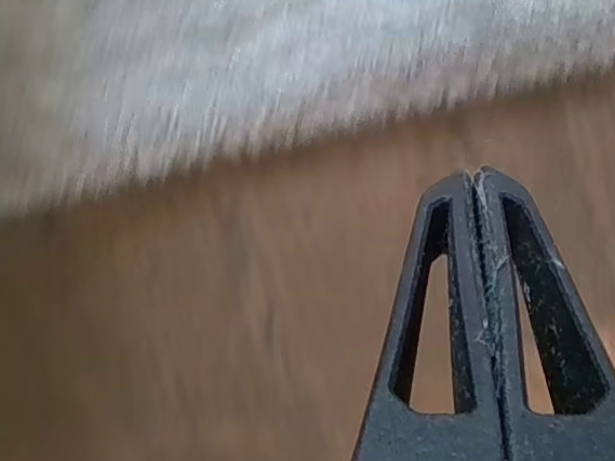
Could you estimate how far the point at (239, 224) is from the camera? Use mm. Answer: Around 401 mm.
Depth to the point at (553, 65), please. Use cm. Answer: Around 31.4 cm.
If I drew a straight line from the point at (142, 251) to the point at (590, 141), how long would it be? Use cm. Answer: Around 26.0 cm.
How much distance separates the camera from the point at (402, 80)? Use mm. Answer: Around 338 mm.
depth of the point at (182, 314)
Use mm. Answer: Around 433 mm.
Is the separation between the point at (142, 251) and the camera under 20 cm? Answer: No.
